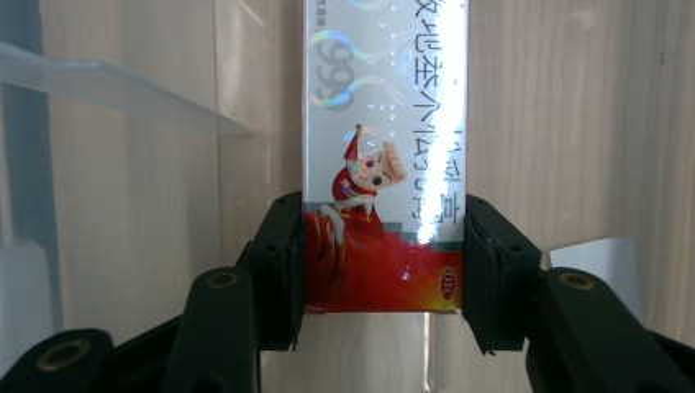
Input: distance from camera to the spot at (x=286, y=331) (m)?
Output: 0.076 meters
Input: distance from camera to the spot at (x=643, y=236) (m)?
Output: 0.142 meters
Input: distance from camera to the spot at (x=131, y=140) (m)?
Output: 0.138 meters
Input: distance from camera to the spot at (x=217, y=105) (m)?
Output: 0.136 meters
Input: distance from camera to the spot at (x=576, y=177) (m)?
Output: 0.140 meters
